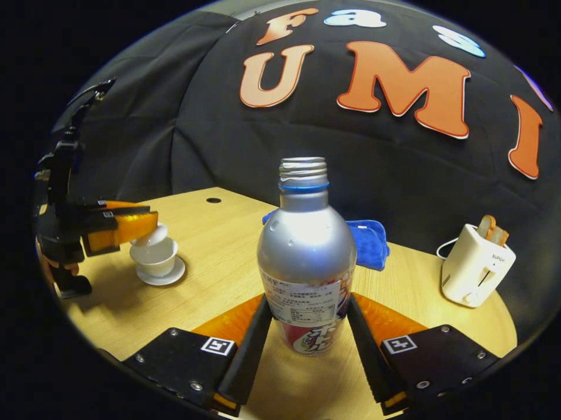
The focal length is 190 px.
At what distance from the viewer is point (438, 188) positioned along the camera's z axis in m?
0.38

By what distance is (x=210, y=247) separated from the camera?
374mm

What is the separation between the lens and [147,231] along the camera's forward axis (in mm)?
218

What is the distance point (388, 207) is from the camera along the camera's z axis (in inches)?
19.17

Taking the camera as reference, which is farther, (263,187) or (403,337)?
(263,187)

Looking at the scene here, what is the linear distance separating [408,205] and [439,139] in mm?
240

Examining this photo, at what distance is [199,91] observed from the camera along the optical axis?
69.6 cm

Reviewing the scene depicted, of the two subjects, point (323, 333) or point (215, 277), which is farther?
point (215, 277)

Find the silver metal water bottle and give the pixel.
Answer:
(306, 251)

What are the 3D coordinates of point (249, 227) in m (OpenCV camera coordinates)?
(-0.081, 0.051, 0.491)

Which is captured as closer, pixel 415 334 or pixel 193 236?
pixel 415 334

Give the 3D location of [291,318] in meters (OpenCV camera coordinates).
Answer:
(0.005, 0.080, 0.104)

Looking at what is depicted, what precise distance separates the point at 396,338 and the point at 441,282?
1.371ft

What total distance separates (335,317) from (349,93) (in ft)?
1.91

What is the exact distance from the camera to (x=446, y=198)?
374 millimetres

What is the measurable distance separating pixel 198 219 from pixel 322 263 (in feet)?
1.57

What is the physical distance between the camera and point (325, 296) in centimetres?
9.3

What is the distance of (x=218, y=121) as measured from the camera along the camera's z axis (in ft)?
2.31

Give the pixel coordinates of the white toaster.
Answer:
(474, 268)
